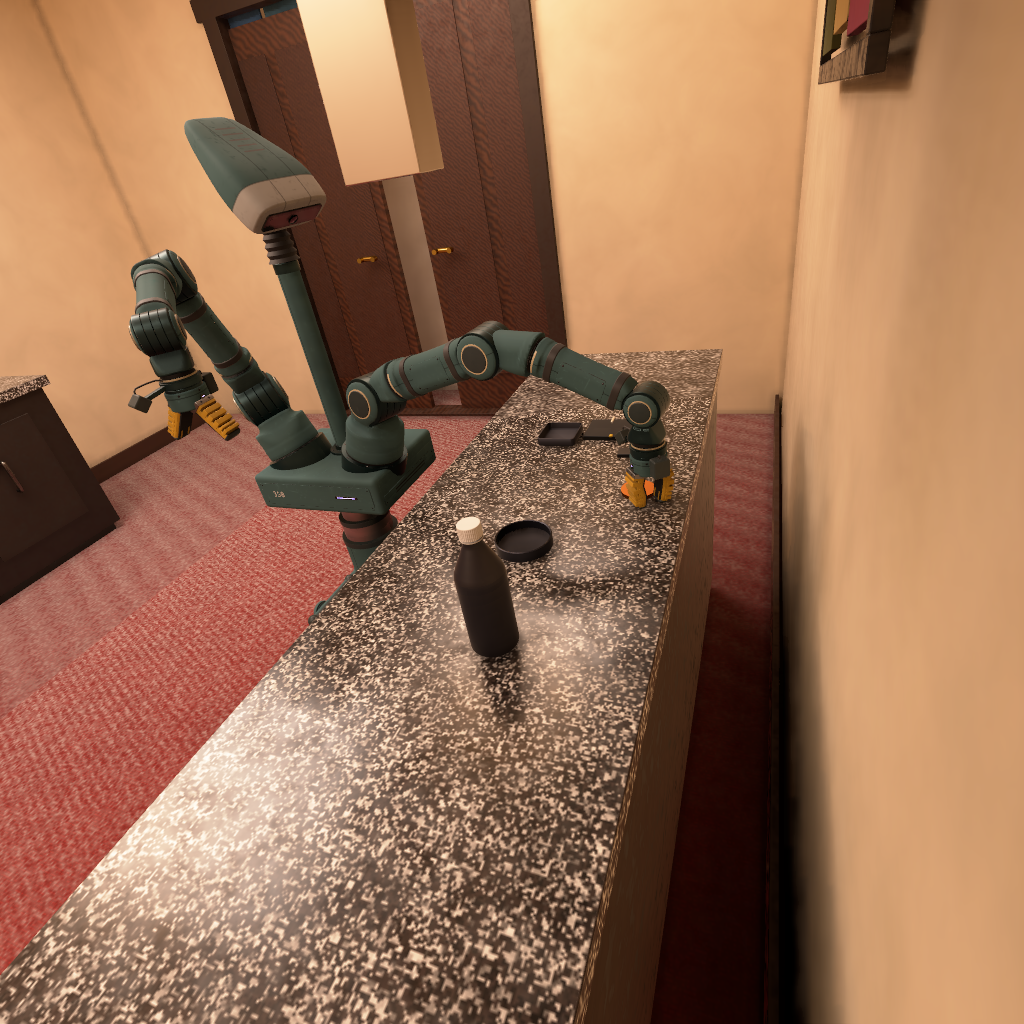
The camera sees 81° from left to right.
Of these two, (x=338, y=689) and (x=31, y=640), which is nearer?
(x=338, y=689)

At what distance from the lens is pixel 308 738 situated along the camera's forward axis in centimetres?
81.6

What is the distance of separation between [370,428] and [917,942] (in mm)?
1279

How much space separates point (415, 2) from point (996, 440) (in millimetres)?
3757

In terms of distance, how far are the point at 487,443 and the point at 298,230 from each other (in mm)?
3196

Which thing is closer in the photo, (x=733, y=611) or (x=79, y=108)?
(x=733, y=611)

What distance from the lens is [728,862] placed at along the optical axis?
1.46 meters

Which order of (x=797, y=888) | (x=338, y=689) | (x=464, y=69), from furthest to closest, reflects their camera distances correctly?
(x=464, y=69) → (x=797, y=888) → (x=338, y=689)

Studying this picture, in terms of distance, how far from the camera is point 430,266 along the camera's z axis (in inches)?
164.41

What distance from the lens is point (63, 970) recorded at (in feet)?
2.01

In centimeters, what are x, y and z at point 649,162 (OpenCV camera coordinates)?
(69.3, -176.0, 299.5)

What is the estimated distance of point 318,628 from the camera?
101.2 centimetres

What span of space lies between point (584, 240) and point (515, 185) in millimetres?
488

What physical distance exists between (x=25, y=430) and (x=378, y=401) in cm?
276.7

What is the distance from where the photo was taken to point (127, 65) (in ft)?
12.04

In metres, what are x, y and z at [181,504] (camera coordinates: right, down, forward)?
(-2.041, -0.046, 3.672)

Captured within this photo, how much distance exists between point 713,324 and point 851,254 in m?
2.48

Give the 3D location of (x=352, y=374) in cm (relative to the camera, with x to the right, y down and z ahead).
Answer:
(-117.9, -101.6, 439.4)

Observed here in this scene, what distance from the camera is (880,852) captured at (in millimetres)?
533

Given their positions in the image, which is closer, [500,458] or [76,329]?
[500,458]

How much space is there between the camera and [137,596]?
9.428 feet

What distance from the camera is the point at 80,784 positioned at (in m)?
1.96

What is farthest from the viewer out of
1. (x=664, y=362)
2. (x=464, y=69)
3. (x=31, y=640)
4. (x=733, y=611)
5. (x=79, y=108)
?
(x=79, y=108)
